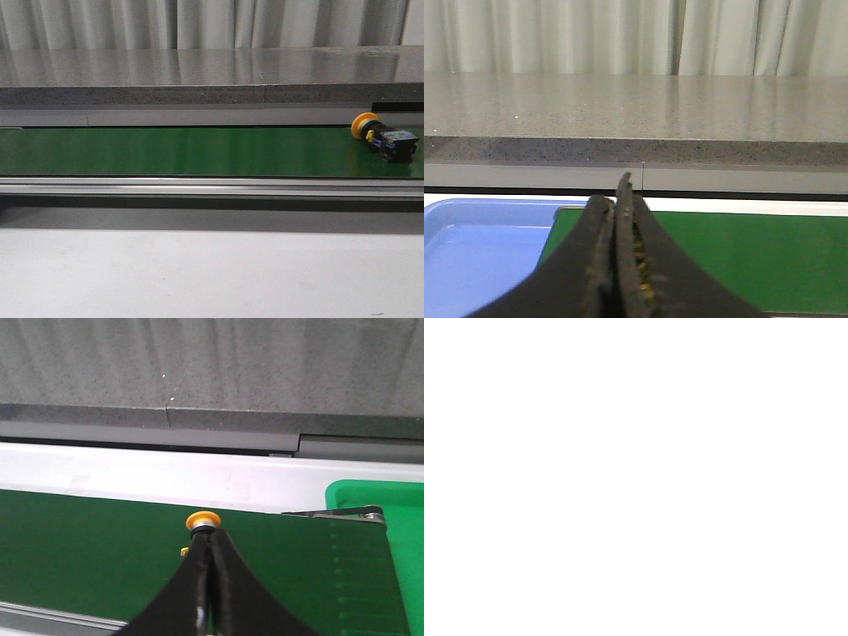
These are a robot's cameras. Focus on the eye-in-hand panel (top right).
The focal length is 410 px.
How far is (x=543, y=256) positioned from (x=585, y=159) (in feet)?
0.796

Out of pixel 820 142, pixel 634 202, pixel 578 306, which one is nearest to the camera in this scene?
pixel 578 306

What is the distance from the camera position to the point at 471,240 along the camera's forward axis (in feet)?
1.598

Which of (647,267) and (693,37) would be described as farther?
(693,37)

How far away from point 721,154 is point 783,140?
87 millimetres

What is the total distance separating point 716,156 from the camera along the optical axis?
595 mm

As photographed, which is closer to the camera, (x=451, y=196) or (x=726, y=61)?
(x=451, y=196)

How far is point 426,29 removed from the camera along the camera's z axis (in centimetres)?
97.6

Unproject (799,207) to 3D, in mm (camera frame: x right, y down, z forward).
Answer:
(223, 66, 588)

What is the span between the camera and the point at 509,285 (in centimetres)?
41.5

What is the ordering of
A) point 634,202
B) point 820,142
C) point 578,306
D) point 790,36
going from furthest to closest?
point 790,36 > point 820,142 > point 634,202 > point 578,306

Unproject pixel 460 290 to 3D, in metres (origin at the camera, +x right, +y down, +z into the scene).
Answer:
(-0.171, 0.127, 0.407)

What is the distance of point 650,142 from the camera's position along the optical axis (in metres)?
0.581

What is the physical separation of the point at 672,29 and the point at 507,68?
1.365 feet

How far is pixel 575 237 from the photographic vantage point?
0.088 meters

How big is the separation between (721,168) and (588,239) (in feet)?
1.749

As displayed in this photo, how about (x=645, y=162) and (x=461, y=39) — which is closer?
(x=645, y=162)

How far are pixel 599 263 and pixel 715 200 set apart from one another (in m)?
0.552

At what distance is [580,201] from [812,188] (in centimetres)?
34.0

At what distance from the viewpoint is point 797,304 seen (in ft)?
1.073

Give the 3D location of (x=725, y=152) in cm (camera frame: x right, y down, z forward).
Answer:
(12.7, -0.9, 59.3)

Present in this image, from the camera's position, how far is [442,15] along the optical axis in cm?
97.3

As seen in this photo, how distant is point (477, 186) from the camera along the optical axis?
604mm
